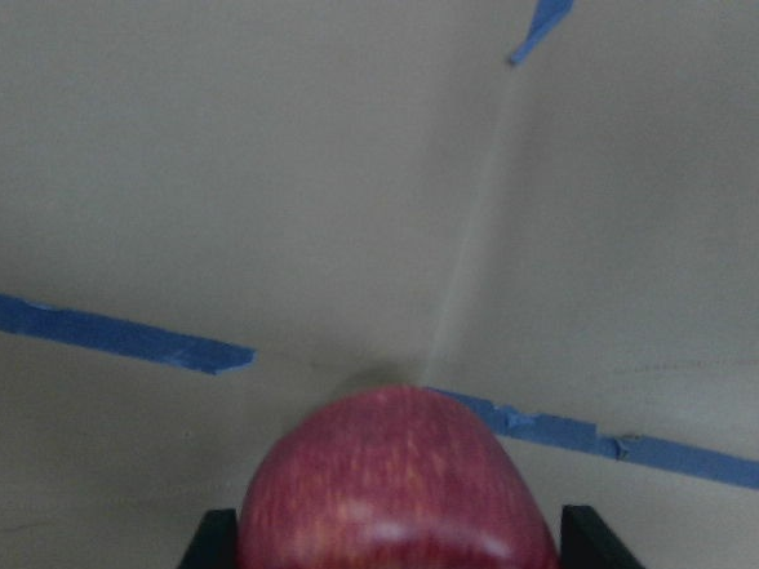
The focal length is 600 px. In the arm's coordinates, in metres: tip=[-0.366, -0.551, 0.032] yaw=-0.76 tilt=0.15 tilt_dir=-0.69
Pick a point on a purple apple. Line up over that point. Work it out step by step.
Purple apple: at (390, 509)
Spot straight below the gripper: (395, 526)
Offset right in the image ~ -0.007 m
Offset up in the image ~ 0.019 m
Image right, in the arm's axes = (cos(yaw), sin(yaw)) = (cos(-0.76), sin(-0.76)) = (0.725, -0.689)
Image up, in the arm's axes = (-sin(yaw), cos(yaw)) = (0.689, 0.725)
Move = offset right * image right + offset up * image up = -0.007 * (0.725, -0.689) + 0.019 * (0.689, 0.725) = (0.008, 0.019) m
Goal = tip + move = (-0.366, -0.551) + (0.008, 0.019) = (-0.358, -0.532) m
Distance to move = sqrt(0.008**2 + 0.019**2) = 0.021 m
Lined up before the move (within 0.02 m)? 0.021 >= 0.02, so no
